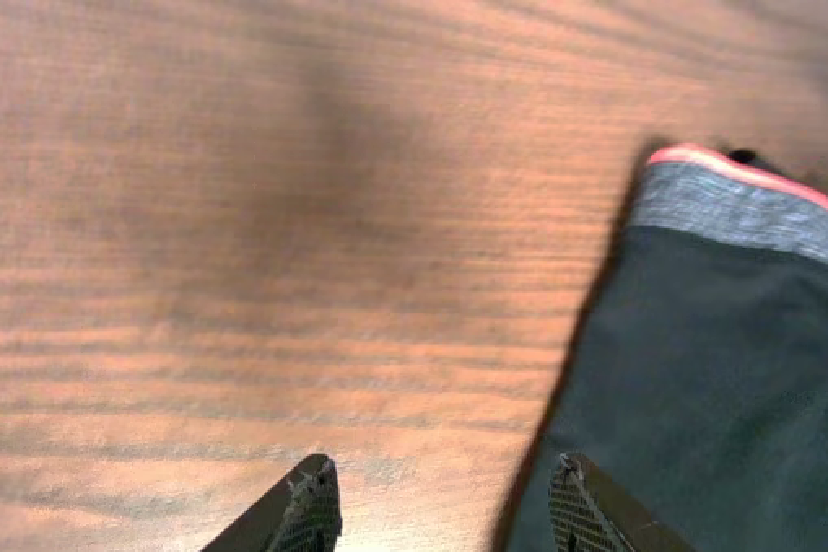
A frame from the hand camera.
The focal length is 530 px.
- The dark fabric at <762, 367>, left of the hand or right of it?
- Right.
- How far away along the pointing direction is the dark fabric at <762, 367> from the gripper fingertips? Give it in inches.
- 6.1 in.
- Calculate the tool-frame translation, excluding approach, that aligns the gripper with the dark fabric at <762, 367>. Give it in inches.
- Right 6.4 in and down 3.1 in.
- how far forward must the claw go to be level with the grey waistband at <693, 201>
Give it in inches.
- 7.3 in.
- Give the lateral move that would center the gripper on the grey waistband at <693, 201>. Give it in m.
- Right 0.123 m.
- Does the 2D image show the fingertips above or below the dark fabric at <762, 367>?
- Below.
